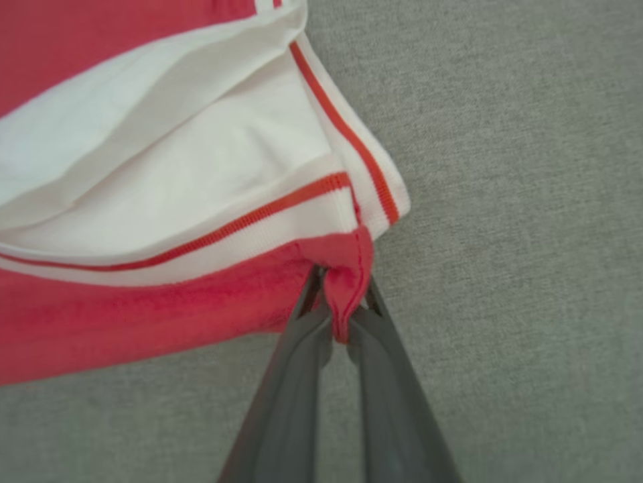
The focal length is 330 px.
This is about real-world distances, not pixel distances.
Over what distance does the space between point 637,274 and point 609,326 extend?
0.073ft

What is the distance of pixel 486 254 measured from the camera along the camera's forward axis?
0.388 feet

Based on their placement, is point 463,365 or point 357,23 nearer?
point 463,365

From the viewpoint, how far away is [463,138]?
12.5 cm

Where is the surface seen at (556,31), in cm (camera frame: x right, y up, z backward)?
(9.7, 8.7, -13.1)

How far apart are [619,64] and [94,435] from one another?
0.824 feet

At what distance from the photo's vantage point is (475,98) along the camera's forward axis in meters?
0.13

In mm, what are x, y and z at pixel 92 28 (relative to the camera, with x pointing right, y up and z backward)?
(-97, 90, -136)

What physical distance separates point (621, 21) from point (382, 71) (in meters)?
0.11

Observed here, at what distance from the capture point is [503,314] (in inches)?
4.57

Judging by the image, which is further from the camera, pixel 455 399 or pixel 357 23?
pixel 357 23

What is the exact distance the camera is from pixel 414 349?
11.6 centimetres

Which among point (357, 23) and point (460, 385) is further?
point (357, 23)

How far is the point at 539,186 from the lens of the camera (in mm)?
121

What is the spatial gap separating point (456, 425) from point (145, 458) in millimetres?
113

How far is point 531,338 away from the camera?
0.377 feet

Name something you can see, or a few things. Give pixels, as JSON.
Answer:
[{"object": "white sleeve", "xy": [166, 180]}]

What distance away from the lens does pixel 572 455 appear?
0.11 m
